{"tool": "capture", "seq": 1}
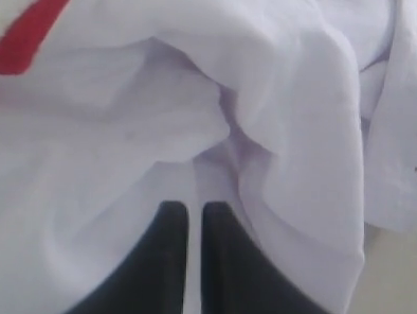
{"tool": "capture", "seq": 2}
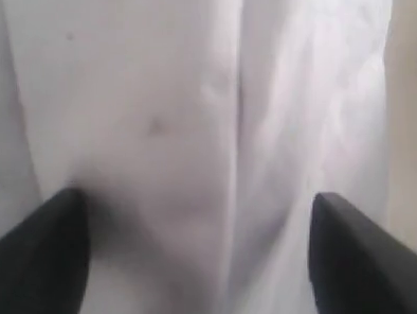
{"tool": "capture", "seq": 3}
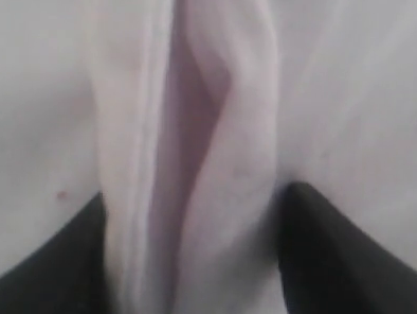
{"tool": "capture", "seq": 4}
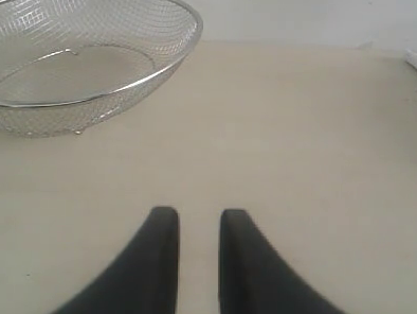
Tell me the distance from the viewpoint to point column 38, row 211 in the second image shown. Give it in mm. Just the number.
107

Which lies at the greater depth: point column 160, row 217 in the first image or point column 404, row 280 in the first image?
point column 404, row 280 in the first image

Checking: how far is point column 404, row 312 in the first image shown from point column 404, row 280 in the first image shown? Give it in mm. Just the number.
17

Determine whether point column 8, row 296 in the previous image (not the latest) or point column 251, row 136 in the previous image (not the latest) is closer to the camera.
point column 8, row 296 in the previous image (not the latest)

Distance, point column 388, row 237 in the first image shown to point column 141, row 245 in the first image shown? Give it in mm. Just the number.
238

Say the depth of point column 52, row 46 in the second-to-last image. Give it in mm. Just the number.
127

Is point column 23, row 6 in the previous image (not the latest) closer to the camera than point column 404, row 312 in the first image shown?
Yes

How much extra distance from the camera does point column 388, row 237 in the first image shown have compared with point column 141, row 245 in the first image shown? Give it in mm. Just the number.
208

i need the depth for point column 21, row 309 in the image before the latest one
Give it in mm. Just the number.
71

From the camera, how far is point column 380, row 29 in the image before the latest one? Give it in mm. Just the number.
136

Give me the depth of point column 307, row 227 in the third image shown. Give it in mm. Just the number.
102

